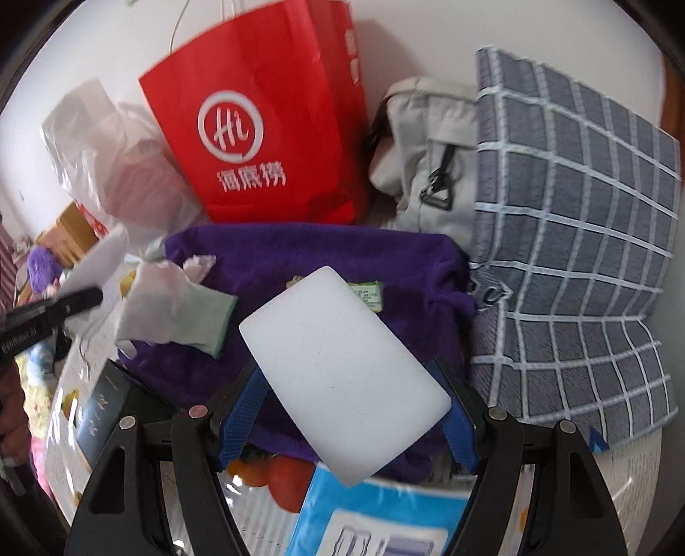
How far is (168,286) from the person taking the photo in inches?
9.07

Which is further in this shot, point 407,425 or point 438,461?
point 438,461

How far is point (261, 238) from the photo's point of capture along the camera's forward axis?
0.294 meters

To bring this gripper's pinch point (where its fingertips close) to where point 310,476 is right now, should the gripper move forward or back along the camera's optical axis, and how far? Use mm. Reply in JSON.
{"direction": "forward", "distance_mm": 35}

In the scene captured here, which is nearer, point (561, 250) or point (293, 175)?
point (561, 250)

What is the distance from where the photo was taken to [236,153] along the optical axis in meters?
0.240

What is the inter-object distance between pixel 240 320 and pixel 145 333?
0.106 m

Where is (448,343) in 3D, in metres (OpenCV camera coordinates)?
(0.072, 0.038, 0.179)

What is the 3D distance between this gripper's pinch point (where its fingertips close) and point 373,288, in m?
0.075

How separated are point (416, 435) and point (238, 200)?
1.049ft

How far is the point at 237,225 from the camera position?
30.1cm

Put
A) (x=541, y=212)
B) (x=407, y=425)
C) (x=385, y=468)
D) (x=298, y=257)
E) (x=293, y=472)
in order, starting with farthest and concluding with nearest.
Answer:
(x=298, y=257), (x=293, y=472), (x=541, y=212), (x=385, y=468), (x=407, y=425)

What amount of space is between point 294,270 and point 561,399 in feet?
0.931

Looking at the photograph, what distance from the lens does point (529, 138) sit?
0.123 metres

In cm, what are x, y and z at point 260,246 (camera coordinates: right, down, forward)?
(-10.4, -5.3, 29.8)

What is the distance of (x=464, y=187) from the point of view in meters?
0.208

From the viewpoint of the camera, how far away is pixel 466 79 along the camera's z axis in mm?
152

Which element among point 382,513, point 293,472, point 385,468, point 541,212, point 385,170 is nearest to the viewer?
point 382,513

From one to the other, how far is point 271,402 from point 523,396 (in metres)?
0.193

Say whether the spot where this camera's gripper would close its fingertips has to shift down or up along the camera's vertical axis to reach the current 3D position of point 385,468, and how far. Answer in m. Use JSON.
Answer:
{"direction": "down", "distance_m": 0.063}

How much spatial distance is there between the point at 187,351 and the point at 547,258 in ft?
1.110

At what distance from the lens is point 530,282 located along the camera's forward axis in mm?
172

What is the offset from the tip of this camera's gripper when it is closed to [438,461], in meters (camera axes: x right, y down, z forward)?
(0.060, 0.079, 0.015)

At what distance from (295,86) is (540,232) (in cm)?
23.0

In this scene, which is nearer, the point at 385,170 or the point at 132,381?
the point at 132,381

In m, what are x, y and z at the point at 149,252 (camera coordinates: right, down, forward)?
(-0.312, -0.061, 0.324)

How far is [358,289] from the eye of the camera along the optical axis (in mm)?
191
